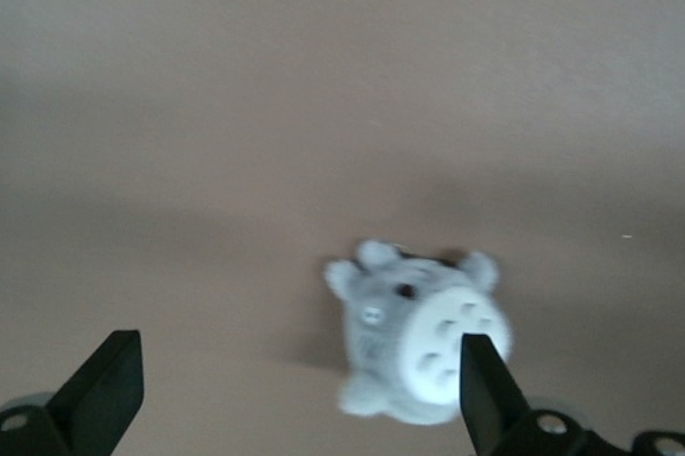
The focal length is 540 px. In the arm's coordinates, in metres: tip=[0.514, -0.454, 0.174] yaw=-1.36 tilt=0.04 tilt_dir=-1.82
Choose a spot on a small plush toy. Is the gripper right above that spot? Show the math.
Small plush toy: pixel (409, 306)
Where the gripper would land: (307, 228)
Error right in the picture ≈ 0.054 m
Error up in the picture ≈ -0.030 m
Picture right, in the arm's axes = (cos(yaw), sin(yaw)) = (cos(-1.36), sin(-1.36)) = (0.209, -0.978)
Picture up, in the arm's axes = (-sin(yaw), cos(yaw)) = (0.978, 0.209)
Move = error right × picture right + error up × picture up = 0.054 × (0.209, -0.978) + (-0.030) × (0.978, 0.209) = (-0.018, -0.059) m
Goal = tip + move = (0.514, -0.454) + (-0.018, -0.059) = (0.496, -0.513) m
Distance to move = √((-0.018)² + (-0.059)²) = 0.062 m
Lined up (within 0.02 m)? 0.062 ≥ 0.02, so no
